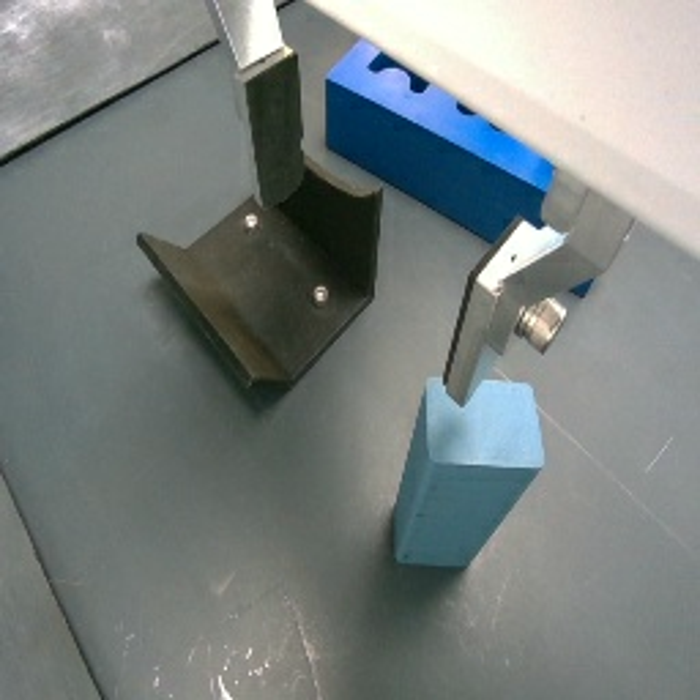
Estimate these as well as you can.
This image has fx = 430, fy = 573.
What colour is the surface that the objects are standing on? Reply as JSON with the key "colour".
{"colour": "grey"}
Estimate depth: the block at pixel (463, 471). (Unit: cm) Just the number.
15.0
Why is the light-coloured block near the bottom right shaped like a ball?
It isn't a ball; it is a tall rectangular block with flat sides.
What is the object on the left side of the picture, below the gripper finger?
It is a dark, open-ended cradle or bracket with raised sides, fixed down with two screws.
